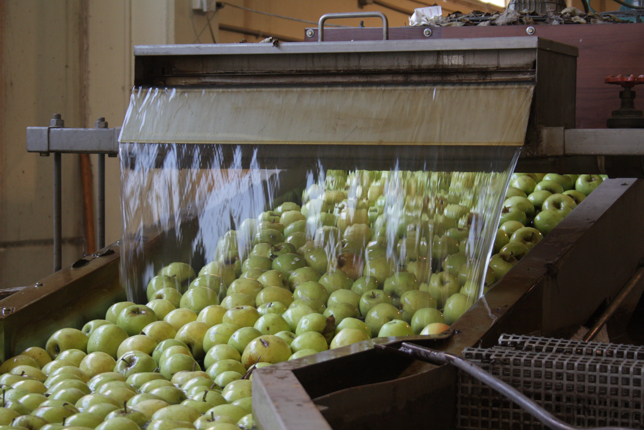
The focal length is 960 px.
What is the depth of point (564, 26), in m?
2.153
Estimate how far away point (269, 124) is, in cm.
193.5
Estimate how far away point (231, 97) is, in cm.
198.1
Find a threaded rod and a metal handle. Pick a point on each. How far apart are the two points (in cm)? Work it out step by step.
Threaded rod: pixel (57, 213), depth ~ 223.3 cm
Metal handle: pixel (353, 16), depth ~ 185.1 cm
Difference across the image ~ 77.0 cm
Depth difference = 223.3 - 185.1 = 38.2 cm
Total distance = sqrt(difference across the image**2 + depth difference**2) = sqrt(77.0**2 + 38.2**2) = 86.0 cm
